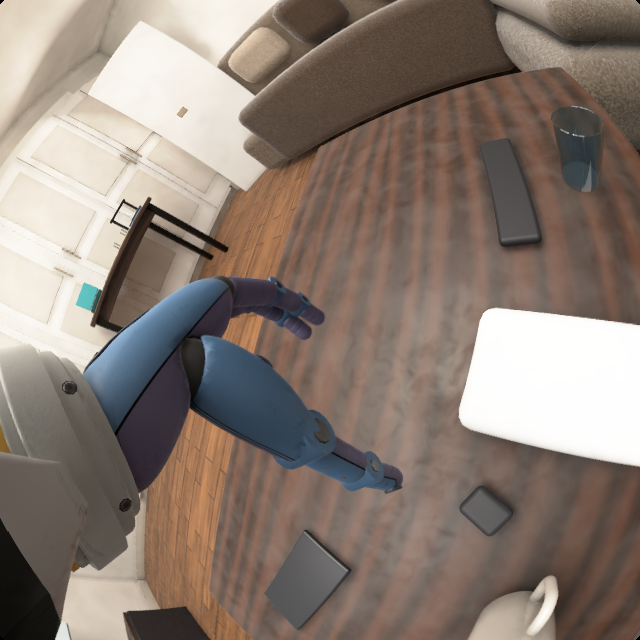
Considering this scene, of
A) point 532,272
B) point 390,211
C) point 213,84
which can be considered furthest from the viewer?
point 213,84

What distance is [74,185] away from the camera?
4.576 feet

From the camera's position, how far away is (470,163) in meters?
0.320

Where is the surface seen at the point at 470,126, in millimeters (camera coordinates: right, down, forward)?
(264, -340, 338)

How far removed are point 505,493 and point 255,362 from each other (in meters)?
0.257

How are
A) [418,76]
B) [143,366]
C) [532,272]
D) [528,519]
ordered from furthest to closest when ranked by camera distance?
[418,76], [532,272], [528,519], [143,366]

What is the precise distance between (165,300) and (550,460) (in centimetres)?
30.6

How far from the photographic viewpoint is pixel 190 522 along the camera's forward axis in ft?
3.996

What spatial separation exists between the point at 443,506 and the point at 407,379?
0.148 meters

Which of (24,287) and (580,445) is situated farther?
(24,287)

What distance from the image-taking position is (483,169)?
0.302m

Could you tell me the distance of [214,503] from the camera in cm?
112.7

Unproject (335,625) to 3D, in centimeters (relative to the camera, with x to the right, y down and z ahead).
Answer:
(2.1, 40.9, 19.4)

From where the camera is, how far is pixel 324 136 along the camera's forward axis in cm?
151.9

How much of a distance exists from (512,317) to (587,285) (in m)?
0.105

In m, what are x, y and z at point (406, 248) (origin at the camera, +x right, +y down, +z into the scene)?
(0.120, -0.099, 0.355)

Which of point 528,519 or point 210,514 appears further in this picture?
point 210,514

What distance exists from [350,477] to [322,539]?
0.885ft

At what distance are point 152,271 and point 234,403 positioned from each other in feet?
7.934

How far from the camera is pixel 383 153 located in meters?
0.467

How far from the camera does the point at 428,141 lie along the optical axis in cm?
39.4

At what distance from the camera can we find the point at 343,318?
1.274 feet
